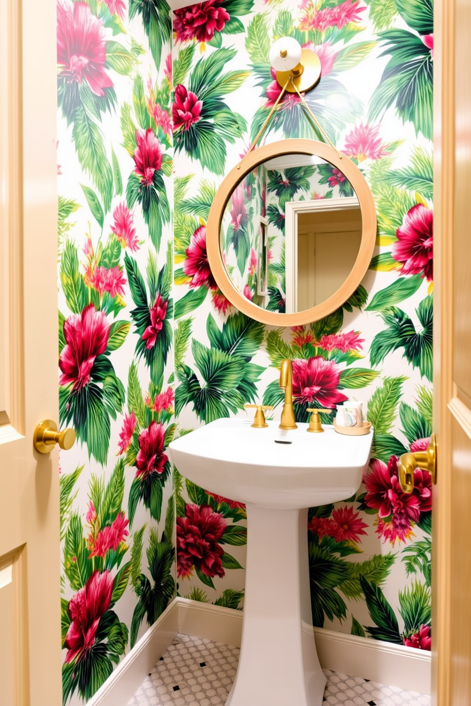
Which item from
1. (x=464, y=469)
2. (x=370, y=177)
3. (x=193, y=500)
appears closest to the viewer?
(x=464, y=469)

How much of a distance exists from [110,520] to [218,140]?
4.62 feet

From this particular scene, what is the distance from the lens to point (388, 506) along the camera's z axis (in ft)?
5.28

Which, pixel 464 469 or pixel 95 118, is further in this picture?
pixel 95 118

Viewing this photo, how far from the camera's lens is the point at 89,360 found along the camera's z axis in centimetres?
135

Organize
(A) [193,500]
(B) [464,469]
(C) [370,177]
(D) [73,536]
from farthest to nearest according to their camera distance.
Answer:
(A) [193,500] > (C) [370,177] > (D) [73,536] > (B) [464,469]

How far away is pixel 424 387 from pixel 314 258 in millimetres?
577

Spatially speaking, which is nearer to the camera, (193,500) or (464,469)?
(464,469)

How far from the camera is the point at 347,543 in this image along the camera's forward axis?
1.66m

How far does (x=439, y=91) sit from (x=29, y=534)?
93cm

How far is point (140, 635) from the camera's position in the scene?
64.2 inches

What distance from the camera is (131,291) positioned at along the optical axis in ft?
5.14

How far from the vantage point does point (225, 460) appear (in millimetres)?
1249

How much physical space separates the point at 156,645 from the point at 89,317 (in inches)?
49.3

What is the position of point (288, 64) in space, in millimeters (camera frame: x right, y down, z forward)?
(181, -978, 1574)

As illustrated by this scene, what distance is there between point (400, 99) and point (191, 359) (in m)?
1.17

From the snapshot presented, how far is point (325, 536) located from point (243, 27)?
1894 millimetres

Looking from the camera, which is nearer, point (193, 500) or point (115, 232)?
point (115, 232)

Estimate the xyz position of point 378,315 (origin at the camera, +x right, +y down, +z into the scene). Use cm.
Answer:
(49, -13, 160)

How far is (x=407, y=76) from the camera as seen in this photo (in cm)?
152

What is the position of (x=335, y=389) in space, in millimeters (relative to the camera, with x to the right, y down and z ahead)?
(357, 131, 1662)

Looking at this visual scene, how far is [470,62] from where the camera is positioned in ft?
1.44

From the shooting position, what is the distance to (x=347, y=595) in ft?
5.47
